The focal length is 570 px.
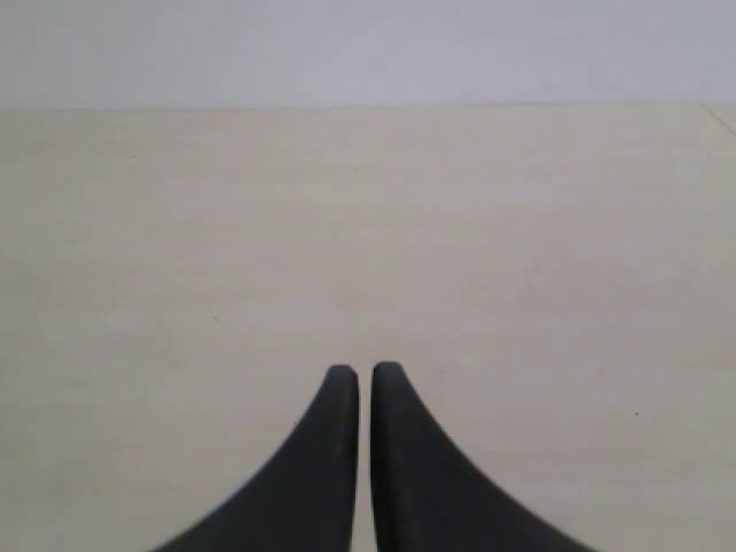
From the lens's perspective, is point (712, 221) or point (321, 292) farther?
point (712, 221)

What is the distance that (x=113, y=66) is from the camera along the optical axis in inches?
25.59

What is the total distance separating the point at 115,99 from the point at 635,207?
576 millimetres

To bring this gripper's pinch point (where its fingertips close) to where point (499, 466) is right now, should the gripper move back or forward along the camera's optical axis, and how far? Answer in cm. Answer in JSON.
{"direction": "forward", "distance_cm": 17.0}

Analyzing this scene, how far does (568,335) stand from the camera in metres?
0.365

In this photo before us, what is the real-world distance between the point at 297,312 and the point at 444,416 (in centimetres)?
12.5

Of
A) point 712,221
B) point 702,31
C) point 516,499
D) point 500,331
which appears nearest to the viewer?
point 516,499

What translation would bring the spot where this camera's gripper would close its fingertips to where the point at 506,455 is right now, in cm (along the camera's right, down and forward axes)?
(7.3, 7.3, 17.5)

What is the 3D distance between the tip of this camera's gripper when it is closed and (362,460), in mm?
16

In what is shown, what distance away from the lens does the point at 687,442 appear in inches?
11.79

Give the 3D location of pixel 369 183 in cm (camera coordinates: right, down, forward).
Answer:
(0.3, -6.5, 52.7)

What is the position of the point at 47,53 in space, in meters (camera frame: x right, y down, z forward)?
(-0.358, -0.224, 0.642)

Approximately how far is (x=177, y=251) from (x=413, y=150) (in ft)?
0.854

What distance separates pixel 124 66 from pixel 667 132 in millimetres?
600

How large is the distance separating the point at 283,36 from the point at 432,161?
0.735 feet

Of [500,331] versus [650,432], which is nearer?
[650,432]

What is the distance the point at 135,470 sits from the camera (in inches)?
11.47

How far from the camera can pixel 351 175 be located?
1.771ft

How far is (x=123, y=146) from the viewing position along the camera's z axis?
0.595m

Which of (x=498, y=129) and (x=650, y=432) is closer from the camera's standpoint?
(x=650, y=432)

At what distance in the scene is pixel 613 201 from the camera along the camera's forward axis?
19.38 inches

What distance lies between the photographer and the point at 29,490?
0.929 feet

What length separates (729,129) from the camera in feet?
1.991

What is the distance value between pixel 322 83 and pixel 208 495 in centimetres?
49.2

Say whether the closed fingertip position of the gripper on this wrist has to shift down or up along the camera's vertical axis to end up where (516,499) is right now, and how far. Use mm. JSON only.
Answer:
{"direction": "down", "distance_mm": 87}

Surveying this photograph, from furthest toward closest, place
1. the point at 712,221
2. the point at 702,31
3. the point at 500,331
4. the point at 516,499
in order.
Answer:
the point at 702,31
the point at 712,221
the point at 500,331
the point at 516,499

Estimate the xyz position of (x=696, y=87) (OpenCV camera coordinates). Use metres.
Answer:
(0.378, -0.189, 0.656)
